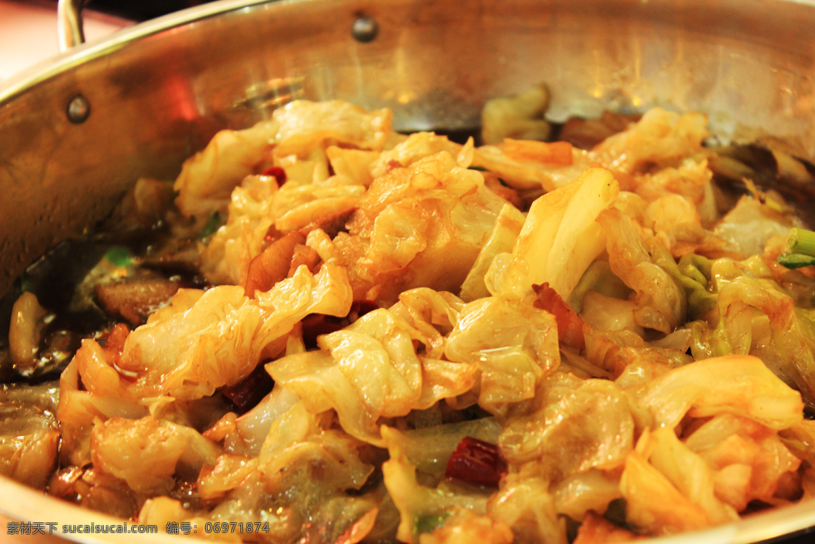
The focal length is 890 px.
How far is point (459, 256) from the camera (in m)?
0.383
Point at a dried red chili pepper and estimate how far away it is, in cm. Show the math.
Pixel: (476, 463)
Edge pixels: (449, 457), (506, 470)
Size in pixels = √((506 - 449)² + (470 - 457)²) = 58 px
True size ≈ 2.0 cm
Distance = focal length · true size / size in pixels = 890 · 2.0 / 58 = 30.7 cm
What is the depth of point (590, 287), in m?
0.389
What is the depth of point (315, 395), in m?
0.323
